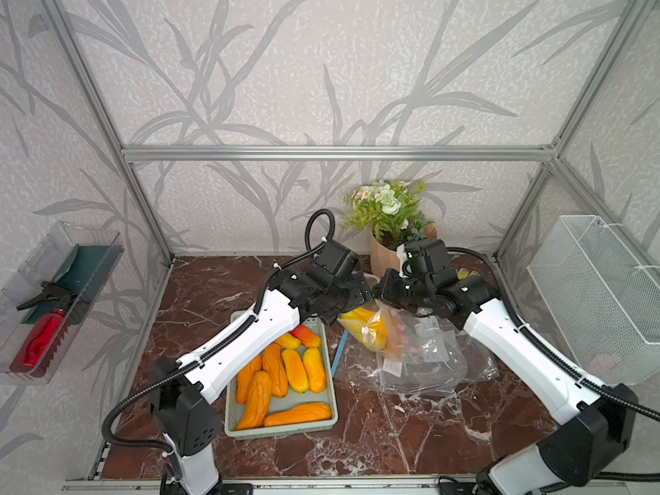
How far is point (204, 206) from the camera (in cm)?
111.7
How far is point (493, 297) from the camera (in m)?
0.539
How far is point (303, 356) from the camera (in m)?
0.931
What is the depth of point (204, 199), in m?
1.098
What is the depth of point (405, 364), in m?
0.959
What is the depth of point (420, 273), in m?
0.614
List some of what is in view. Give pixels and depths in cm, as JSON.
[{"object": "orange mango right side", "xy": [311, 358], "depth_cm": 91.9}]
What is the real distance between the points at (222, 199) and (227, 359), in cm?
74.9
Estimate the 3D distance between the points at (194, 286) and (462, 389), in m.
0.864
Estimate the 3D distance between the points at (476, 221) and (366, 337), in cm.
70.0
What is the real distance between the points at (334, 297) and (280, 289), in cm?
12.6
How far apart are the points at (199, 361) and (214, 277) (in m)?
0.752
